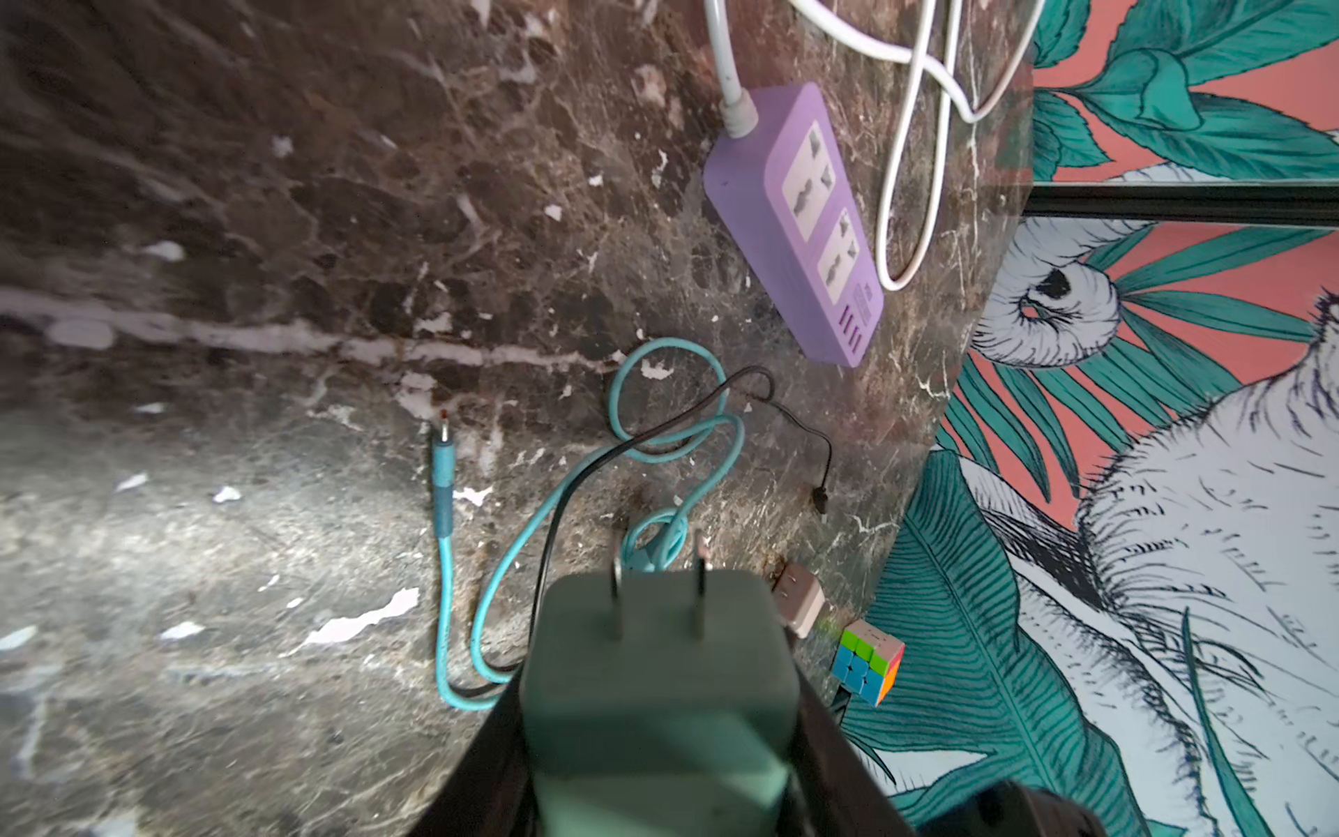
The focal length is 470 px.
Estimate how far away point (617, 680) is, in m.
0.067
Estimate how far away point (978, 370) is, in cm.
69.3
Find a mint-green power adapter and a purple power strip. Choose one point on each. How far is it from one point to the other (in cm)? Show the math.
Mint-green power adapter: pixel (657, 675), depth ≈ 6.8 cm
Purple power strip: pixel (778, 187), depth ≈ 18.8 cm
Offset in the image plane ≈ 12.8 cm
Depth offset = 18.8 − 6.8 = 12.0 cm
Distance = √(offset in the image plane² + depth offset²) = √(12.8² + 12.0²) = 17.5 cm
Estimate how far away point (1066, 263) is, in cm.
66.6
